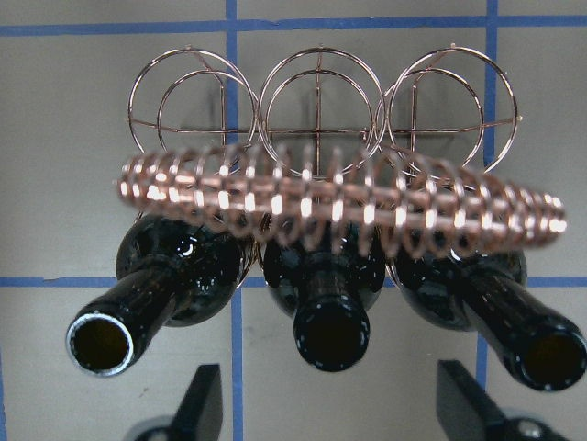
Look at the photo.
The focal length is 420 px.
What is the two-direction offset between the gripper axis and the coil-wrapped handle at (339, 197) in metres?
Right: 0.006 meters, then up: 0.067 meters
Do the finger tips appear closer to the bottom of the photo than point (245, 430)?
No
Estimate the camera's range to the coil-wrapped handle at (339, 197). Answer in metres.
Around 0.172 meters
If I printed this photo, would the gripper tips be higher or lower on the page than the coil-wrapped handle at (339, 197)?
Lower
